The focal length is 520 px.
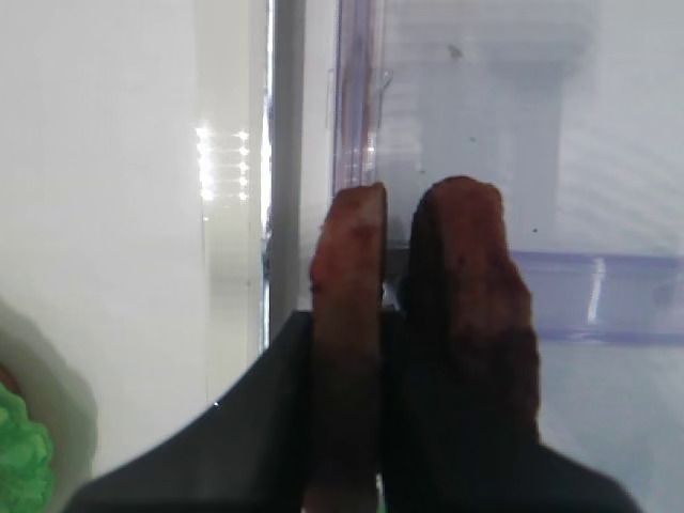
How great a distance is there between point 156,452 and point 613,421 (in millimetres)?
195

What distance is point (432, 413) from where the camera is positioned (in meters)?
0.076

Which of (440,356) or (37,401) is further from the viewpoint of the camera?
(37,401)

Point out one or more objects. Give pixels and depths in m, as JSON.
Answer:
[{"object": "patties", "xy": [465, 278], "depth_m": 0.104}]

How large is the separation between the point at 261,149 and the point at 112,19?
0.062 m

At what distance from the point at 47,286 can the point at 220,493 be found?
163 mm

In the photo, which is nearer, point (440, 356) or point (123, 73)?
point (440, 356)

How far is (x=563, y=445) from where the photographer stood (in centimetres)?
20.8

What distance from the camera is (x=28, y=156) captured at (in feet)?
0.585

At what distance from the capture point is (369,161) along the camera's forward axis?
184 millimetres

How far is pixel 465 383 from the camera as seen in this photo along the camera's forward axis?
0.097m

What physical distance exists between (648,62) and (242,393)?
0.173 meters

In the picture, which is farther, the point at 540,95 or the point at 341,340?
the point at 540,95

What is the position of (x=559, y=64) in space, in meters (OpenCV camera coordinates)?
(0.072, -0.059, 0.177)

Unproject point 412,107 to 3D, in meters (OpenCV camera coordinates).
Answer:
(0.023, -0.046, 0.180)

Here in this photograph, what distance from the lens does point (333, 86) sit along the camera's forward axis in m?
0.179

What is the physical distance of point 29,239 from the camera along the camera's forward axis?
0.184 m

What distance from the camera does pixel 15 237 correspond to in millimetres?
184
